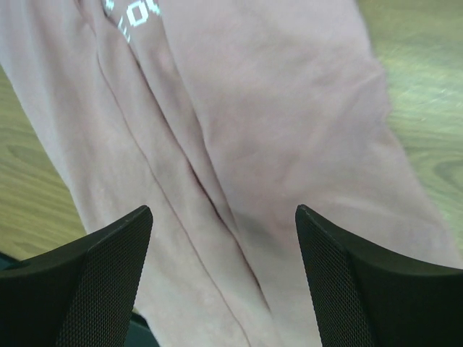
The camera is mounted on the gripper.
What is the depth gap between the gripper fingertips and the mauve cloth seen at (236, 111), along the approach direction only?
Still 68 mm.
